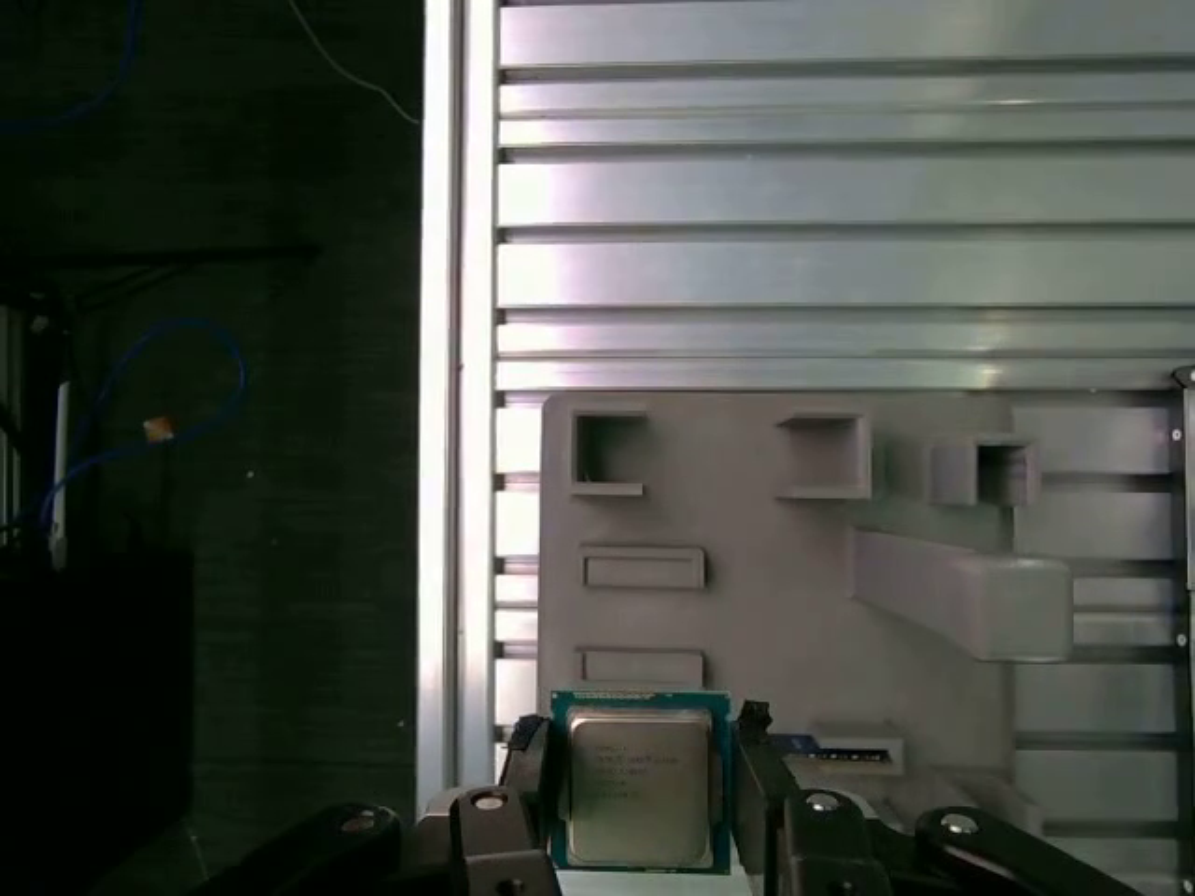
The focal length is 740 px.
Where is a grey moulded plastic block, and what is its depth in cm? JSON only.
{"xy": [998, 605], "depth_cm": 20.1}
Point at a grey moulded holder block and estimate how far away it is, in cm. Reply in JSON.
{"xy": [828, 439], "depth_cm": 34.0}
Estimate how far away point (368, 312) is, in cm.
124.2
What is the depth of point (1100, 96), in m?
0.349
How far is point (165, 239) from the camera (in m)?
1.271
